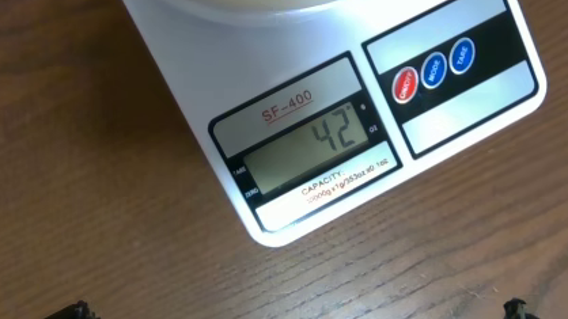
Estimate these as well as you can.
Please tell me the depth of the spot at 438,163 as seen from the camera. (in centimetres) About 21.0 centimetres.
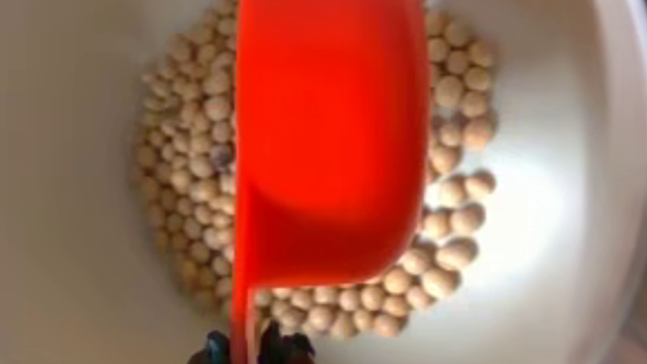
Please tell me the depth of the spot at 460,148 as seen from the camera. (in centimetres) About 19.6 centimetres.
